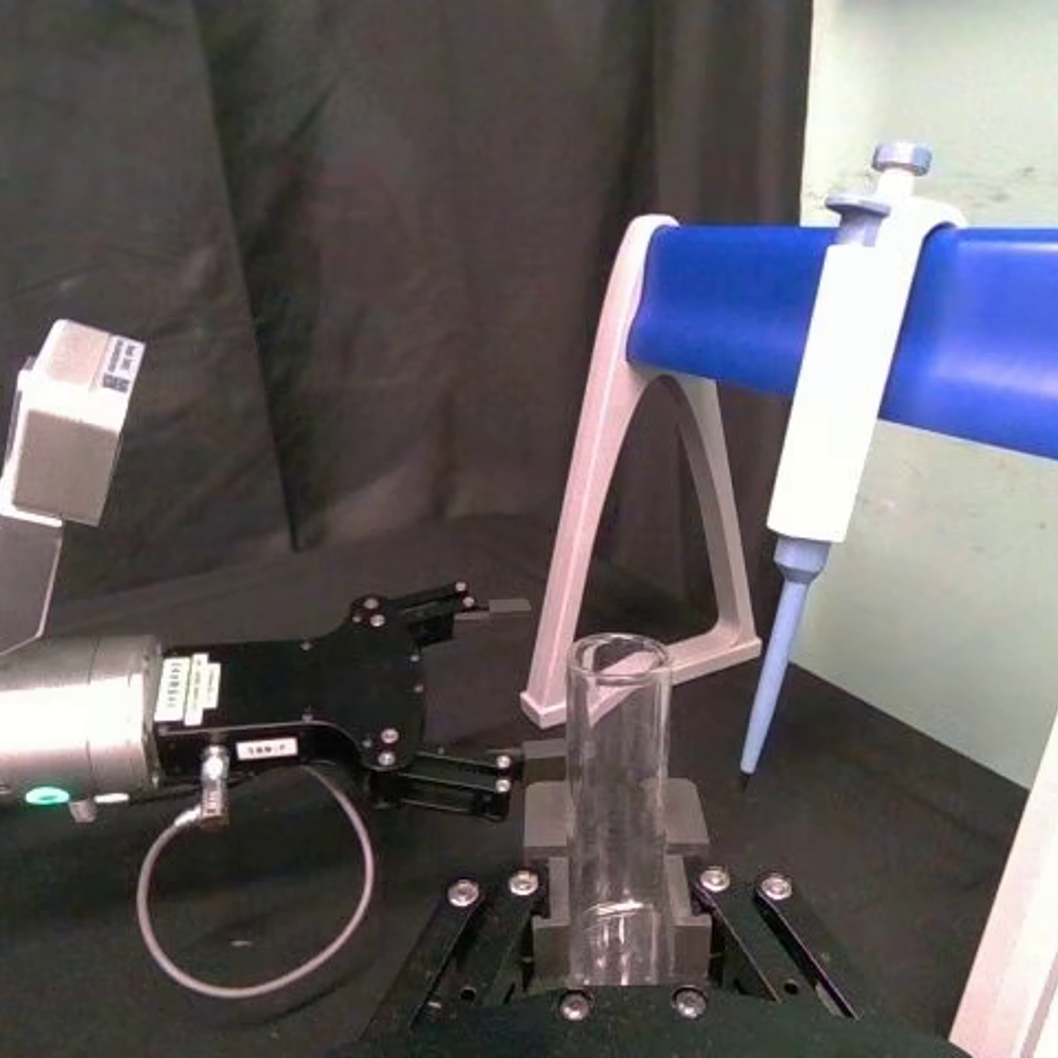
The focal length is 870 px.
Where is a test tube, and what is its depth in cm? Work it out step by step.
Location: (602, 704)
Edge pixels: (572, 810), (662, 809)
Span in the image = sqrt((662 - 572)^2 + (810 - 809)^2) = 90 px
True span ≈ 1.4 cm
Depth = focal length * true span / span in the image = 870 * 1.4 / 90 = 13.5 cm
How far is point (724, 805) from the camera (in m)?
0.434
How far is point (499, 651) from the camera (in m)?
0.588
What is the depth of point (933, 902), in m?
0.367
